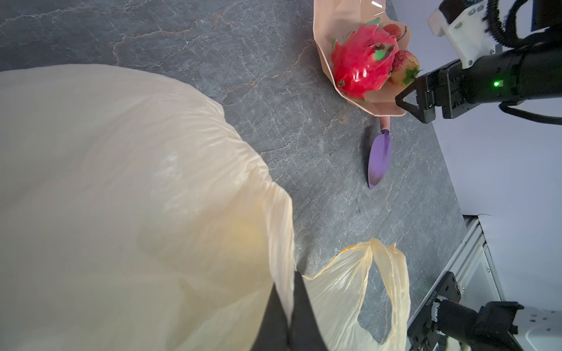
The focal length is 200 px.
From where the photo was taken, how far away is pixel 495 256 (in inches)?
23.10

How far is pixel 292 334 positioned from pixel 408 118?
54.1cm

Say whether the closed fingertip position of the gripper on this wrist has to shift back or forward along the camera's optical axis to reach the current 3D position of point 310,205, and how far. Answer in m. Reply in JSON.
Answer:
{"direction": "forward", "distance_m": 0.227}

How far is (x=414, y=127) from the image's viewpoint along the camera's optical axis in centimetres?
48.6

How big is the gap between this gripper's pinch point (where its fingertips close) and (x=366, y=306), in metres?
0.339

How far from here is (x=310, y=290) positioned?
0.208m

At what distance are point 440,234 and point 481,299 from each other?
245 mm

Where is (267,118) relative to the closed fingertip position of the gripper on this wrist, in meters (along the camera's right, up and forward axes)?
(-0.023, 0.130, 0.211)

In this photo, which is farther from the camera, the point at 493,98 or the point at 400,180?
the point at 400,180

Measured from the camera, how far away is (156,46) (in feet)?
0.808

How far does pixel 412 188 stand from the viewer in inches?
17.84

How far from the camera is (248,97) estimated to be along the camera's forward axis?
294 millimetres

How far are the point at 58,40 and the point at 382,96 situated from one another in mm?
469

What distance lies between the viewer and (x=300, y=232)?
0.308 m

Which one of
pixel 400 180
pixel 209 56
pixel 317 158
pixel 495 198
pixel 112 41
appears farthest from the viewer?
pixel 495 198

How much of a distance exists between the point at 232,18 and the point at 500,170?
684 millimetres

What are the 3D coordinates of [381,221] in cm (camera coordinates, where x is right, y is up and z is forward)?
(19.5, -9.0, 39.3)

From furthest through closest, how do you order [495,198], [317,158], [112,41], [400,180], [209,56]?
[495,198]
[400,180]
[317,158]
[209,56]
[112,41]

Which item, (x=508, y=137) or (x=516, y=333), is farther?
(x=508, y=137)

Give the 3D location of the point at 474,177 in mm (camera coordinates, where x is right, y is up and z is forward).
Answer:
(516, -11, 531)

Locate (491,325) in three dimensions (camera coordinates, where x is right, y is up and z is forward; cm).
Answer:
(35.3, -24.3, 33.5)

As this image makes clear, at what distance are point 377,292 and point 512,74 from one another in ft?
1.161

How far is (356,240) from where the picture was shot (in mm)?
357

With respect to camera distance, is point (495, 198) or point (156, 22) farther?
point (495, 198)

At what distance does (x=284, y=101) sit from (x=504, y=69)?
274mm

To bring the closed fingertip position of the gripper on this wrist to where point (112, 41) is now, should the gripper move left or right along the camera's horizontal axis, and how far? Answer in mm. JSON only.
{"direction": "left", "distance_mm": 196}

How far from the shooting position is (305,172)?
12.79 inches
